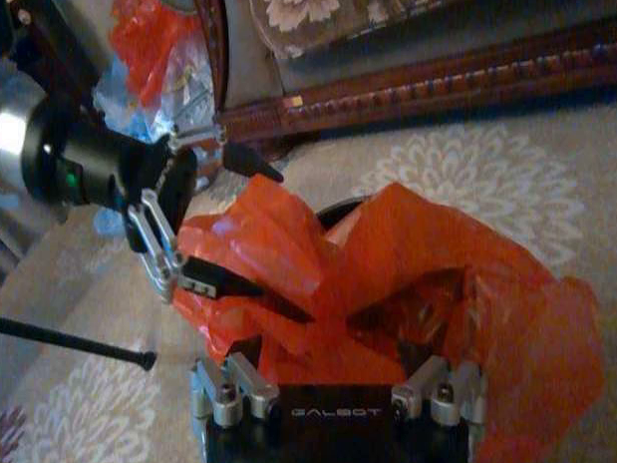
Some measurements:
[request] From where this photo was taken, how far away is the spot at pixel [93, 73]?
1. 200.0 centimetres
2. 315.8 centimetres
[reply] 1
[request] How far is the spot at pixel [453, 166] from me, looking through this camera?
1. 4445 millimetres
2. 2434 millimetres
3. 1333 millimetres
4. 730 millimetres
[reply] 4
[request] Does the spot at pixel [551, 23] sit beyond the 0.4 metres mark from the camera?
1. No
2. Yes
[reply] 2
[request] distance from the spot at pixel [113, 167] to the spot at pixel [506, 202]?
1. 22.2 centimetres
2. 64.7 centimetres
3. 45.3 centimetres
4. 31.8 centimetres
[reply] 2
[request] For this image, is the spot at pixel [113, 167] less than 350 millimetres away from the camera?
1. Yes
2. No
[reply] 1
